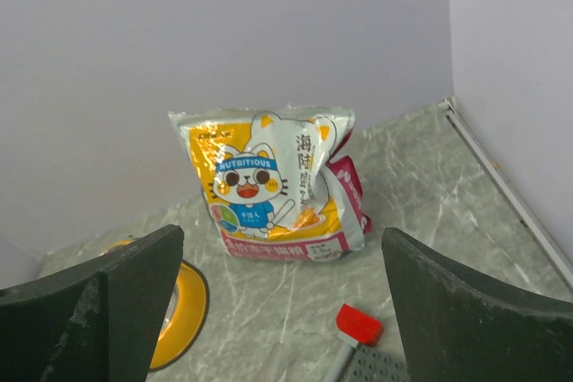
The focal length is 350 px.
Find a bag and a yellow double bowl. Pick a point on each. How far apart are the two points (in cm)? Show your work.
Bag: pixel (281, 195), depth ≈ 54.9 cm
Yellow double bowl: pixel (182, 325), depth ≈ 63.0 cm
Difference in the image plane ≈ 30.3 cm
Depth difference = 63.0 - 54.9 = 8.1 cm
Straight-line distance = √(difference in the image plane² + depth difference²) = √(30.3² + 8.1²) = 31.4 cm
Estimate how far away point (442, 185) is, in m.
0.63
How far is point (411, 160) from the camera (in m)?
0.69
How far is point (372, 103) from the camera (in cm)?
74.7
